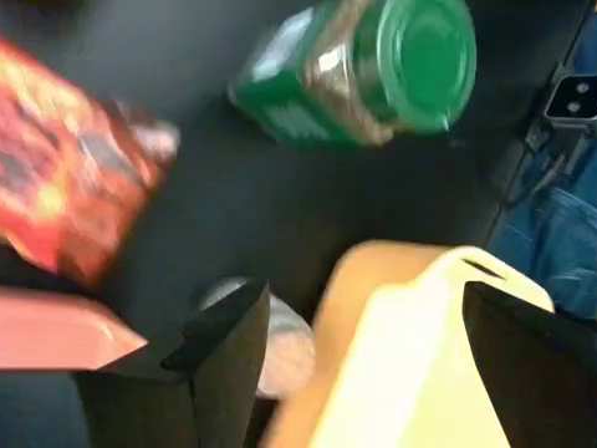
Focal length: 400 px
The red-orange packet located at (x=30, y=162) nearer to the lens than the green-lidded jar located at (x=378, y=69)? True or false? False
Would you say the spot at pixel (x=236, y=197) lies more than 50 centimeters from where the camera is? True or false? False
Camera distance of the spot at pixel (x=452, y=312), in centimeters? About 31.0 centimeters from the camera.
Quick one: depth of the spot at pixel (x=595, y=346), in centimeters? About 6.4 centimeters.
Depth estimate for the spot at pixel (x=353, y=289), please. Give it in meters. 0.218 meters from the camera.
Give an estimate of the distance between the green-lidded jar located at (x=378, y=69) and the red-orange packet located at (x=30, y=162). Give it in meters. Roughly 0.129 meters in a straight line.
